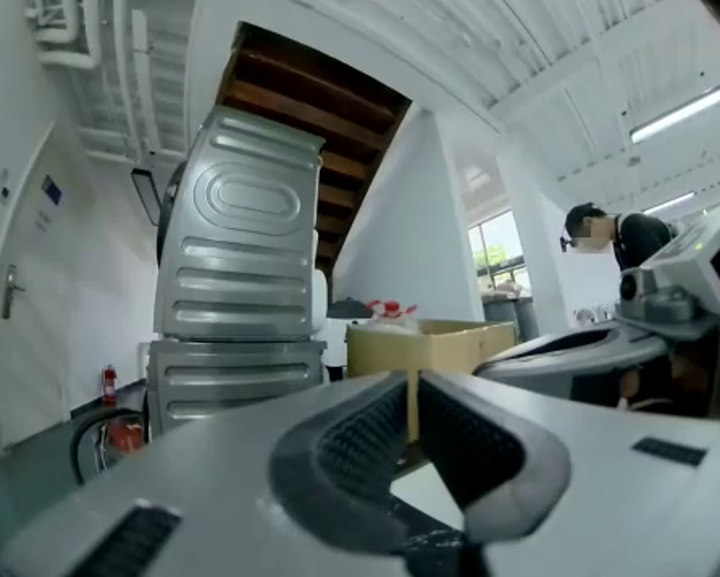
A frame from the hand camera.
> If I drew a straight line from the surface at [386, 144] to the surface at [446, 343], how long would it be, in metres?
about 1.573 m
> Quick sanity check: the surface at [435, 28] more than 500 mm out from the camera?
yes
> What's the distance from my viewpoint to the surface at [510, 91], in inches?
about 51.8 in
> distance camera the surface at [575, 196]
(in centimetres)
about 264.2 cm
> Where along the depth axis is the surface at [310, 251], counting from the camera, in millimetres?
about 850 mm
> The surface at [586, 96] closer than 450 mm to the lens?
no
